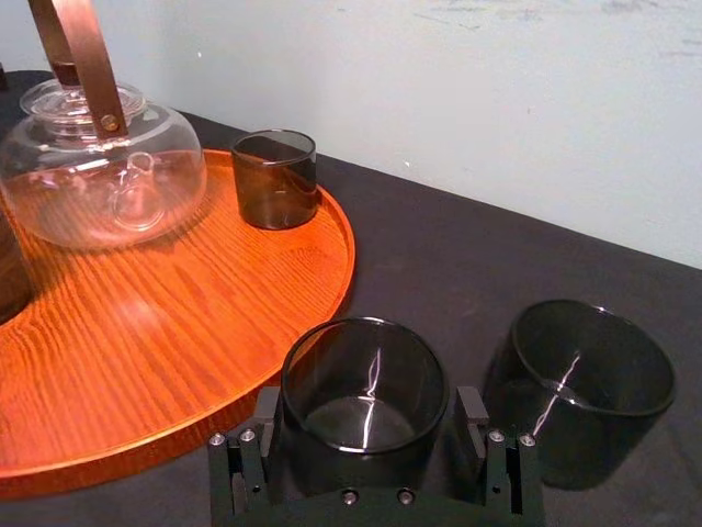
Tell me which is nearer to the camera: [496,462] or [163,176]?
[496,462]

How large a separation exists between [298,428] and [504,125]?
12.57 inches

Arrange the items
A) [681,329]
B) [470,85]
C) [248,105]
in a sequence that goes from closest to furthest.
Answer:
1. [681,329]
2. [470,85]
3. [248,105]

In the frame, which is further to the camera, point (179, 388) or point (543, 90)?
point (543, 90)

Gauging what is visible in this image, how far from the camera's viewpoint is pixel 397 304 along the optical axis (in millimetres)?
288

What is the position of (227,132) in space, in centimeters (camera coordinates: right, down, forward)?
(-15.7, -17.2, 53.6)

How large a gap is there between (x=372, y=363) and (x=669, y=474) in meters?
0.147

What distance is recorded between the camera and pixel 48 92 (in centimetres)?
29.8

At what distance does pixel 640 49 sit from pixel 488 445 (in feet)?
0.999

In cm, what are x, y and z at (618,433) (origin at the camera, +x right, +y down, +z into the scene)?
(10.0, 6.2, 16.2)

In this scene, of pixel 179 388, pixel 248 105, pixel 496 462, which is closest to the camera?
pixel 496 462

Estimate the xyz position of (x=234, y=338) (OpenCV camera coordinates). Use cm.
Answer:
(-7.0, 4.0, 25.5)

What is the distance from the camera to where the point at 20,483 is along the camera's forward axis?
0.569ft

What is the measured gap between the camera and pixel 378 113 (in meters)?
0.435

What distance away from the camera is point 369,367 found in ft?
0.668

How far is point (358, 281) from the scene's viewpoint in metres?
0.306

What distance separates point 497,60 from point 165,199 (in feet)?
0.932

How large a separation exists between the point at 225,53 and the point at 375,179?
0.818 ft

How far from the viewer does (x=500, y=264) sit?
0.328 metres

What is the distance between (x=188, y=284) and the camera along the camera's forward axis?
0.959 feet

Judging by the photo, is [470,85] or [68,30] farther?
[470,85]

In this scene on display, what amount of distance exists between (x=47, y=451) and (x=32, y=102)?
0.234 m

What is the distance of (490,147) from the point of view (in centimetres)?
38.8
